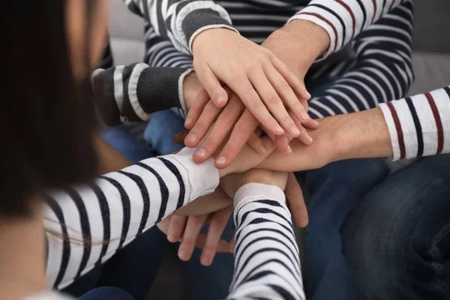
If I drew a straight line from the striped sleeve @ (118, 210) to the cuff of sleeve @ (391, 130), how long would it be?
Looks like 14.4 inches.
Which has the larger distance to the camera, the striped sleeve @ (118, 210) or the cuff of sleeve @ (391, 130)?
The cuff of sleeve is deeper.
